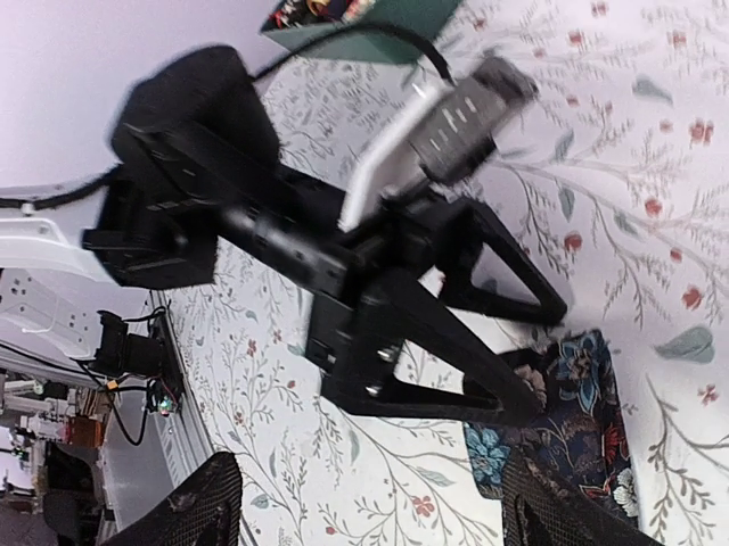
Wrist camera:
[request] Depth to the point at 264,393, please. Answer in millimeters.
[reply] The point at 264,393 lies at roughly 357 mm from the camera.
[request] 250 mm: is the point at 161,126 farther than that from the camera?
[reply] no
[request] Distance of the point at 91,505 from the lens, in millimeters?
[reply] The range from the camera to the point at 91,505 is 1972 mm.
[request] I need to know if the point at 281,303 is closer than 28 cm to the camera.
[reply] no
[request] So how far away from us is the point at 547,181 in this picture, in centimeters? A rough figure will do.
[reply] The camera is separated from the point at 547,181 by 23 cm.
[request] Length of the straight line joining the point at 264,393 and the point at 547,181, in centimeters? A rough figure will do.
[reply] In the real scene, the point at 264,393 and the point at 547,181 are separated by 31 cm, point to point.
